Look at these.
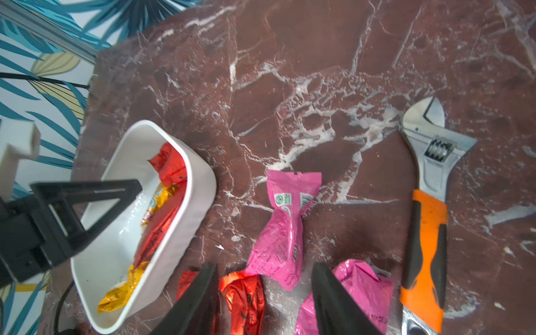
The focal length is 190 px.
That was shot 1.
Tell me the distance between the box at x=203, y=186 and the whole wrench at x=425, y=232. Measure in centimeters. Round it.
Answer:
I get 23 centimetres.
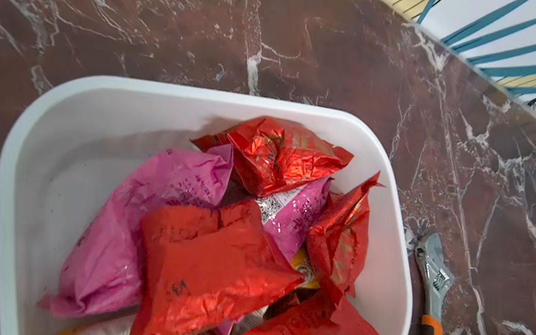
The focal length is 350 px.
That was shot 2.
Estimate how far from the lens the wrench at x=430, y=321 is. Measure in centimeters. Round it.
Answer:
Depth: 35 centimetres.
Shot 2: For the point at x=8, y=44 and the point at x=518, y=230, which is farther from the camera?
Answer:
That would be the point at x=518, y=230.
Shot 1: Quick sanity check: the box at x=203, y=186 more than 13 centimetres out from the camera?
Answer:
yep
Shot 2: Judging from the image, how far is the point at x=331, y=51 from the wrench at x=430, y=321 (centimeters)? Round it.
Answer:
They're about 27 centimetres apart.
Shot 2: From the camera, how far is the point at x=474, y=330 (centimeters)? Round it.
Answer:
Looks like 41 centimetres.
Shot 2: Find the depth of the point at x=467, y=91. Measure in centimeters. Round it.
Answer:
Roughly 52 centimetres from the viewpoint.
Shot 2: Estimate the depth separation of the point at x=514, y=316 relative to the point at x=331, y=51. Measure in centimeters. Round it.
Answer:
Around 10 centimetres, I think.
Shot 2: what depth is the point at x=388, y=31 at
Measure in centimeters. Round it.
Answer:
The point at x=388, y=31 sits about 44 centimetres away.
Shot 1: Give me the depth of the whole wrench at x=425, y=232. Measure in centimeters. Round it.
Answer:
I'd say 16 centimetres.
